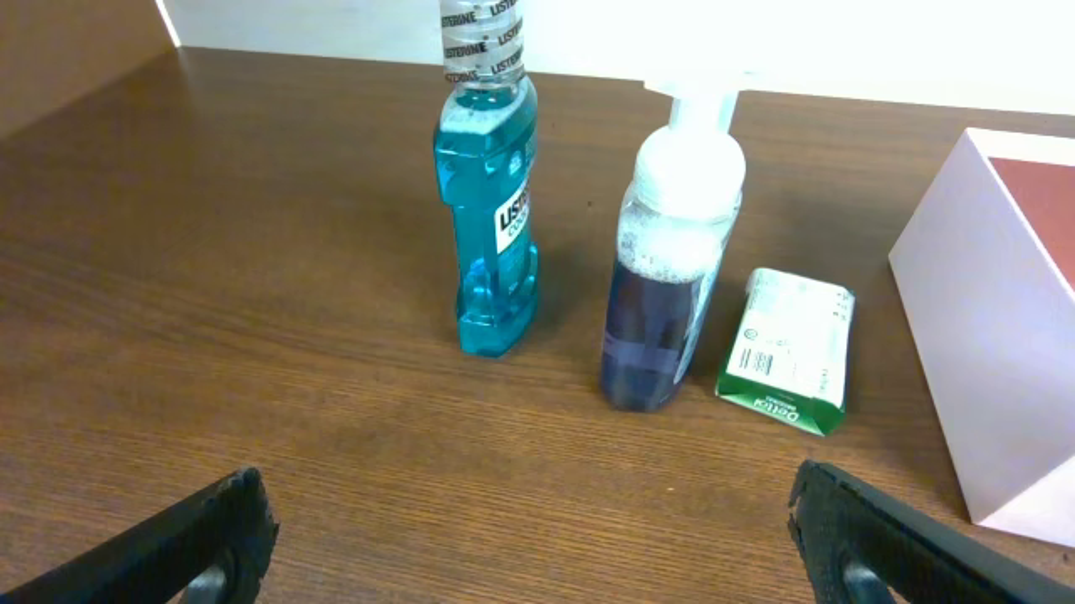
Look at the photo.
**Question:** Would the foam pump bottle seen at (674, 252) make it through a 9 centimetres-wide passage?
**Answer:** Yes.

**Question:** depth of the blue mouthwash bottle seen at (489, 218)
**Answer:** 23.6 centimetres.

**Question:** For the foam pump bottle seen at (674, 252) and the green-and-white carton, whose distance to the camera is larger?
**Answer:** The green-and-white carton.

